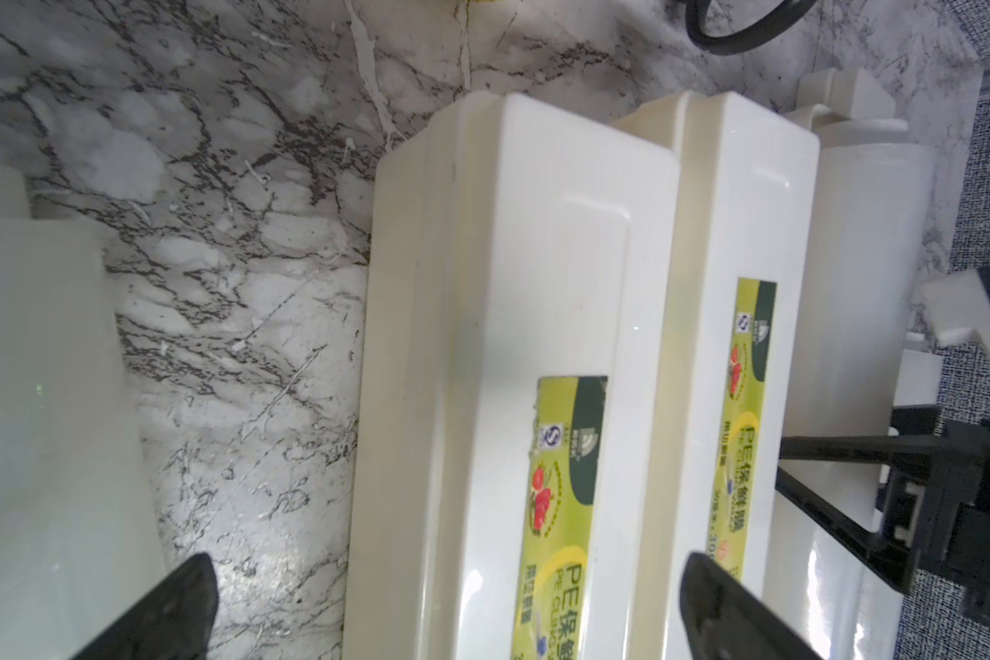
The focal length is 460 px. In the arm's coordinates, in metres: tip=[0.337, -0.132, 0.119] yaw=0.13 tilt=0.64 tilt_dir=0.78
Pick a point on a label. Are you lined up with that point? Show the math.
Label: pixel (568, 431)
Where the gripper would land if lowered straight down: (302, 424)
Gap right in the image ≈ 0.054 m
Gap up in the image ≈ 0.015 m
Image right, in the arm's axes = (cos(yaw), sin(yaw)) = (cos(0.13), sin(0.13)) = (0.992, 0.130)
Image up, in the arm's axes = (-sin(yaw), cos(yaw)) = (-0.130, 0.992)
Move = gap right * image right + gap up * image up = 0.054 * (0.992, 0.130) + 0.015 * (-0.130, 0.992) = (0.052, 0.022) m
New position = tip + move = (0.337, -0.132) + (0.052, 0.022) = (0.389, -0.110) m
Distance to move = sqrt(0.052^2 + 0.022^2) = 0.056 m
Lined up (within 0.02 m)? 0.056 >= 0.02, so no
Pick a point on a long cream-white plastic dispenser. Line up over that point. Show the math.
Long cream-white plastic dispenser: pixel (526, 204)
Where the gripper would land if lowered straight down: (302, 424)
Gap right in the image ≈ 0.037 m
Gap up in the image ≈ 0.075 m
Image right, in the arm's axes = (cos(yaw), sin(yaw)) = (cos(0.13), sin(0.13)) = (0.992, 0.130)
Image up, in the arm's axes = (-sin(yaw), cos(yaw)) = (-0.130, 0.992)
Move = gap right * image right + gap up * image up = 0.037 * (0.992, 0.130) + 0.075 * (-0.130, 0.992) = (0.027, 0.079) m
New position = tip + move = (0.337, -0.132) + (0.027, 0.079) = (0.364, -0.053) m
Distance to move = sqrt(0.027^2 + 0.079^2) = 0.083 m
Lined up before the move (within 0.02 m)? 0.083 >= 0.02, so no
